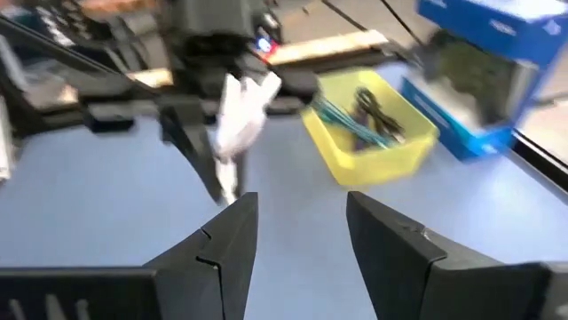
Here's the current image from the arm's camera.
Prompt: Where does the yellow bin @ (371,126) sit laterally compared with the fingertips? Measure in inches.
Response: 4.8 in right, more or less.

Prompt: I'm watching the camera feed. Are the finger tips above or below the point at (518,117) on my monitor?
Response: In the image, the finger tips are below the point at (518,117).

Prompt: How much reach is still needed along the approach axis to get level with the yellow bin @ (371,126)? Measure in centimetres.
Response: Approx. 32.1 cm.

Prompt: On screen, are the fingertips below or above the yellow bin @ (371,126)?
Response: In the photo, the fingertips are below the yellow bin @ (371,126).

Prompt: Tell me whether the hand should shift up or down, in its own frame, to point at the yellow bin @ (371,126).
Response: It's down.

